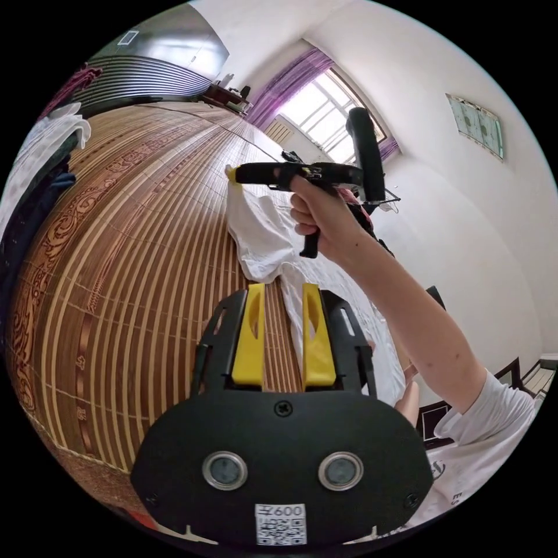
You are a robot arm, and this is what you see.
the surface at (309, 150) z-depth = 3.176 m
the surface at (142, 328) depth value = 0.142 m
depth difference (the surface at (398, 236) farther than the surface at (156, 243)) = 2.665 m
